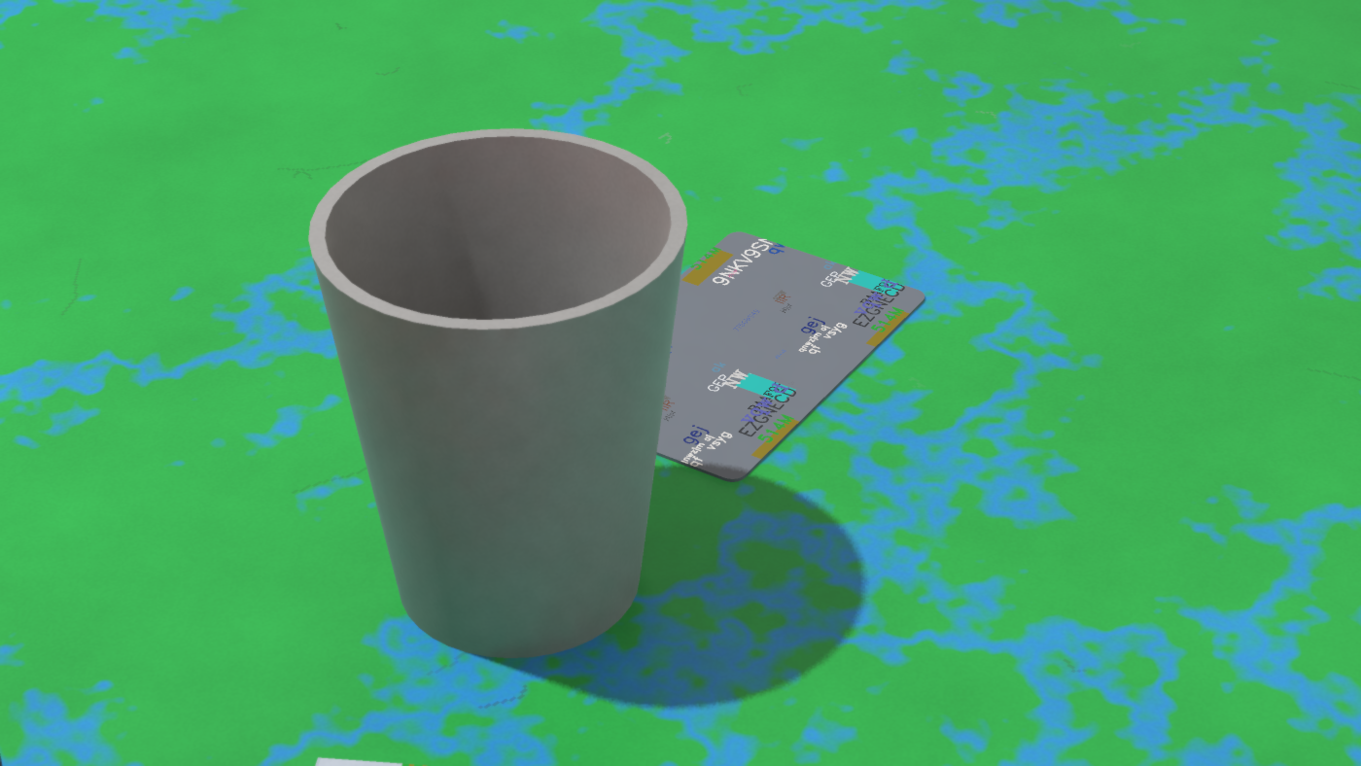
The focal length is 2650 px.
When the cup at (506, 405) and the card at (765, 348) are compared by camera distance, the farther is the card.
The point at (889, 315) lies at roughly 61.6 centimetres from the camera.
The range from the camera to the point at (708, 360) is 60.2 centimetres.
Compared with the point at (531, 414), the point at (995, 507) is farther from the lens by 8.1 centimetres.
